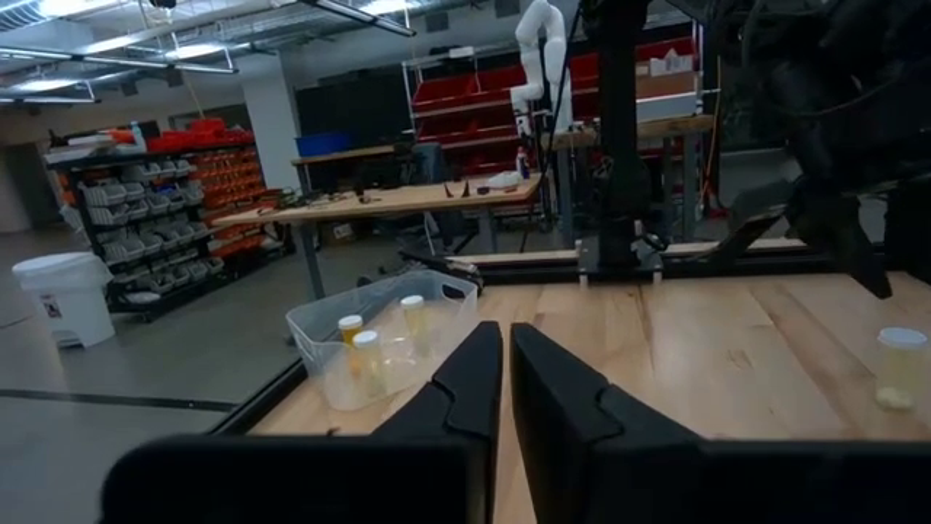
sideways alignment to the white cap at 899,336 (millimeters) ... right by 326
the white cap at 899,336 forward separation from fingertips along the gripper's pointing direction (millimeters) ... 229
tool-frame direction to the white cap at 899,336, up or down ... down
